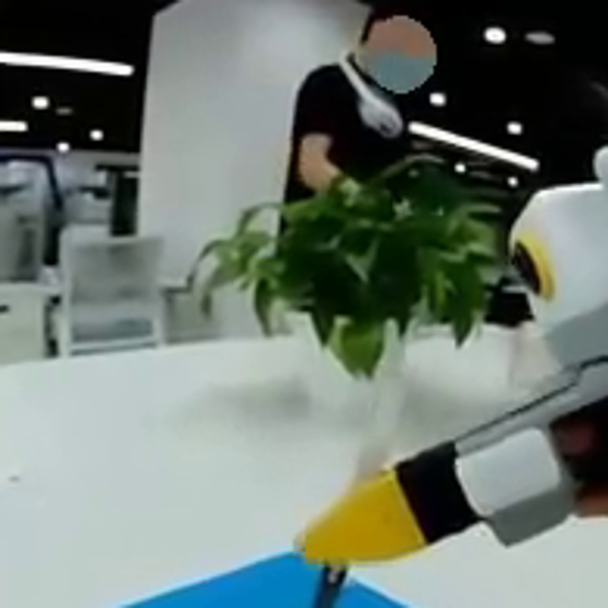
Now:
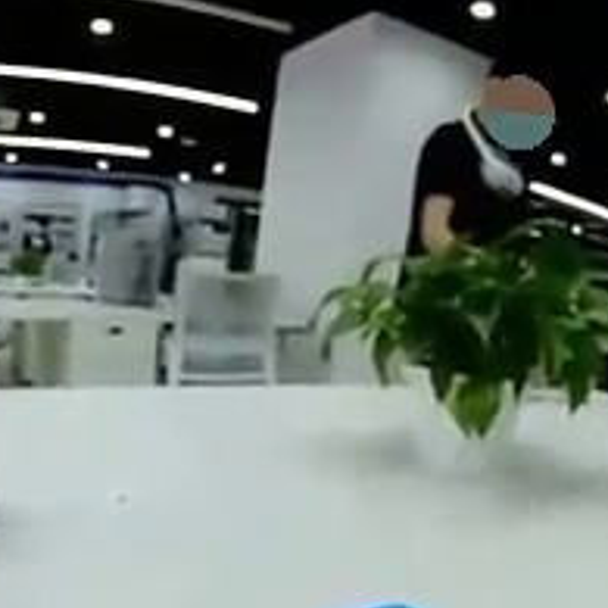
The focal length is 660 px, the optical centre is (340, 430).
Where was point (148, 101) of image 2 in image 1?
[22, 73]
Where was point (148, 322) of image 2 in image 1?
[34, 296]
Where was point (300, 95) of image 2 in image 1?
[174, 53]
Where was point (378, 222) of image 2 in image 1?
[254, 172]
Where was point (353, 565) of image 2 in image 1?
[249, 518]
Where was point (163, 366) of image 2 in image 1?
[52, 339]
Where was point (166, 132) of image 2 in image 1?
[42, 103]
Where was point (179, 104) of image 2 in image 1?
[53, 73]
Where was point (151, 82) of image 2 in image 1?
[24, 54]
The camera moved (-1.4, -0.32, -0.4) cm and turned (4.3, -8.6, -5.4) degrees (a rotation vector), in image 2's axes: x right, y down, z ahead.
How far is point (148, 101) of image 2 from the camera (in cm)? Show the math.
Match in image 1: (22, 73)
Lens distortion: too large to triangulate
Estimated depth: about 479.1 cm
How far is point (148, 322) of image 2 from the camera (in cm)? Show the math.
Match in image 1: (34, 296)
Lens distortion: too large to triangulate
Estimated depth: about 271.9 cm
